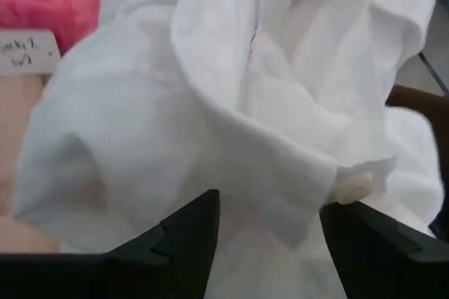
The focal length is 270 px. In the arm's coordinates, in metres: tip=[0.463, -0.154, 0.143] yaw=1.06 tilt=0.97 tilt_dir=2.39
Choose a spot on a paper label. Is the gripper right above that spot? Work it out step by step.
Paper label: at (22, 50)
Where the gripper would land: (273, 198)
Gap right in the picture ≈ -0.179 m
Gap up in the picture ≈ 0.154 m
Picture right, in the arm's axes = (cos(yaw), sin(yaw)) = (cos(1.06), sin(1.06)) = (0.489, 0.872)
Picture up, in the arm's axes = (-sin(yaw), cos(yaw)) = (-0.872, 0.489)
Move = gap right × picture right + gap up × picture up = -0.179 × (0.489, 0.872) + 0.154 × (-0.872, 0.489) = (-0.222, -0.081) m
Target = tip + move = (0.463, -0.154) + (-0.222, -0.081) = (0.241, -0.235) m
Distance to move = √((-0.222)² + (-0.081)²) = 0.236 m
Lined up (within 0.02 m)? 0.236 ≥ 0.02, so no
